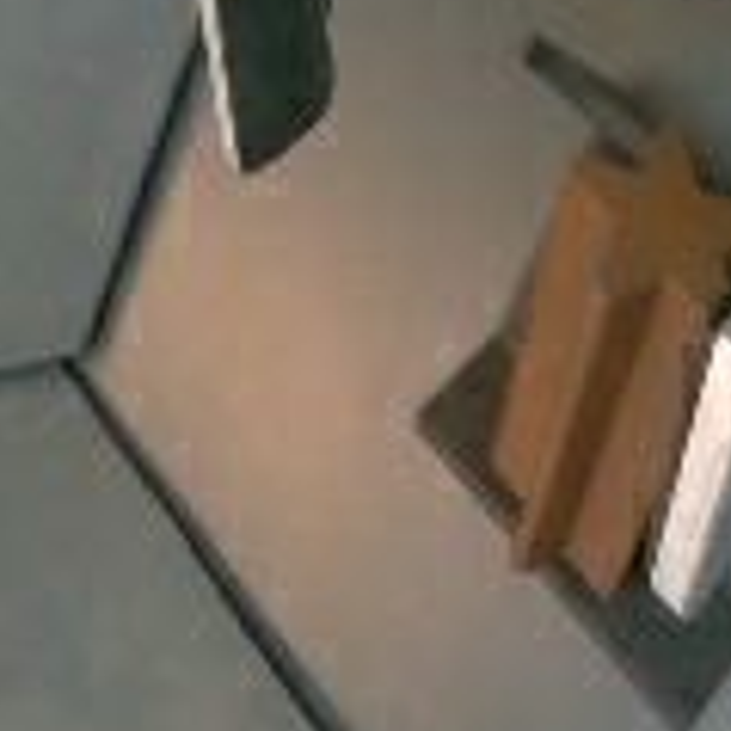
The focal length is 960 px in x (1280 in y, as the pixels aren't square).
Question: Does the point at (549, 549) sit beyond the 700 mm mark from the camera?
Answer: nope

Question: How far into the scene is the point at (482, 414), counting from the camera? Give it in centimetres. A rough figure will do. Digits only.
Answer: 33

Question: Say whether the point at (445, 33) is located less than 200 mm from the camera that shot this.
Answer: nope

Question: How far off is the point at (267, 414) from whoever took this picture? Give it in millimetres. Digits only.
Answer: 419

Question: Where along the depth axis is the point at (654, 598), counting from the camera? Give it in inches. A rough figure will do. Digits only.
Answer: 12

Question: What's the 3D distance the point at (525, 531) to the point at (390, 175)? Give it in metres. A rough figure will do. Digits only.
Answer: 0.14

